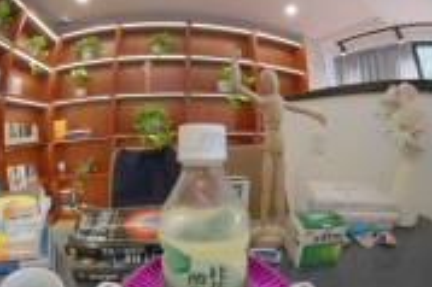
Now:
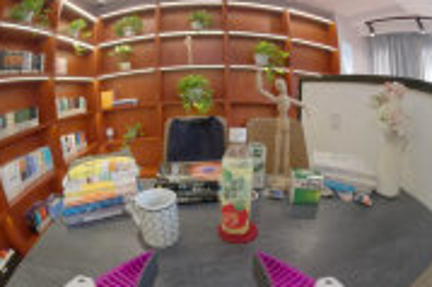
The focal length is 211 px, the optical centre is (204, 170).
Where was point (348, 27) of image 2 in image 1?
[318, 49]
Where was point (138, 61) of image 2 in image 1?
[94, 87]
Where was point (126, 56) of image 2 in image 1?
[82, 82]
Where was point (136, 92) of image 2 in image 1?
[90, 123]
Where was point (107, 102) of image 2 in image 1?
[60, 132]
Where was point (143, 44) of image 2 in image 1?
[100, 69]
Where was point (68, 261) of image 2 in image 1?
out of view
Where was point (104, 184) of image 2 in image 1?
out of view
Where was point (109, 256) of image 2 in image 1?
out of view
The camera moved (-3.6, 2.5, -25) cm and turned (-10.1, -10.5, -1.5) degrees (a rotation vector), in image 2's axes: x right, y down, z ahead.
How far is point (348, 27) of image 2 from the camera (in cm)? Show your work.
In image 1: (318, 49)
Lens distortion: too large to triangulate
Estimated depth ≈ 187.2 cm
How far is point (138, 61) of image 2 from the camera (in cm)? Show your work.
In image 1: (94, 87)
Lens distortion: too large to triangulate
Estimated depth ≈ 227.9 cm
